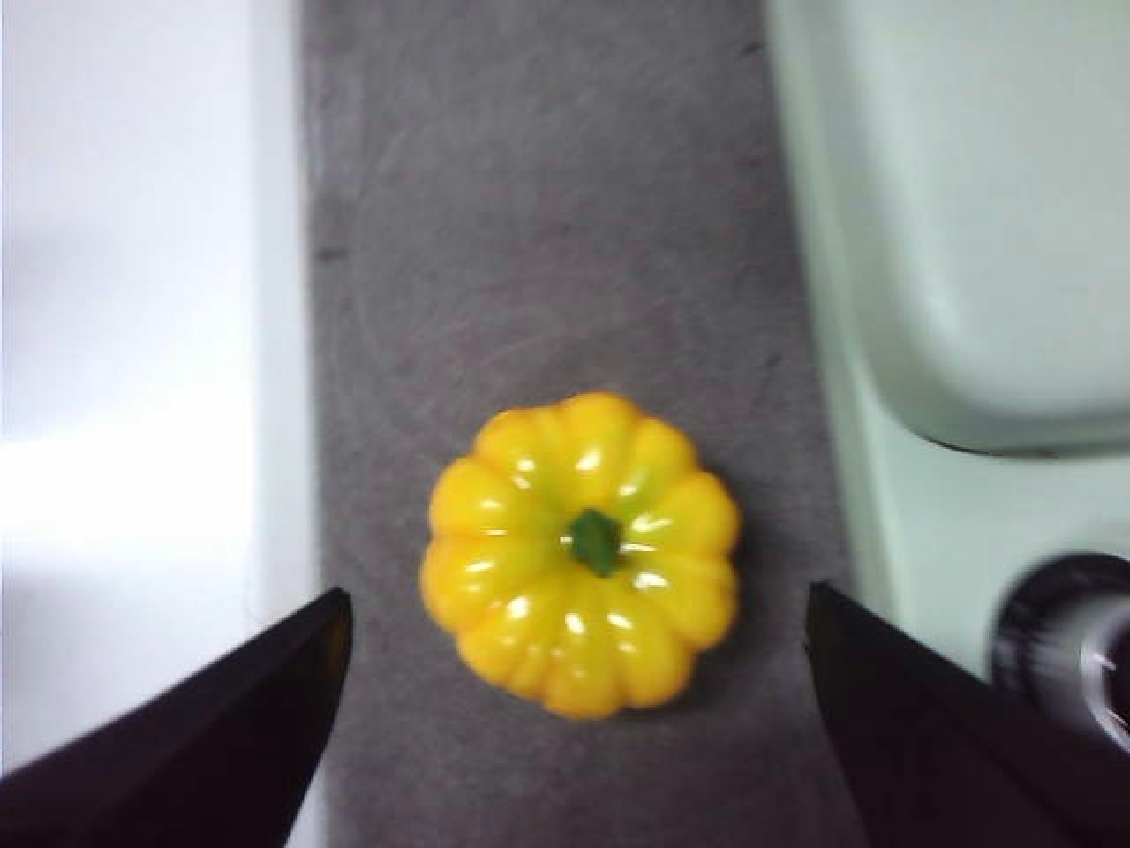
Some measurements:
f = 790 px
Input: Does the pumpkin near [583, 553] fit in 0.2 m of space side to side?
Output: Yes
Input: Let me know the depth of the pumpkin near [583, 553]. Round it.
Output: 18 cm
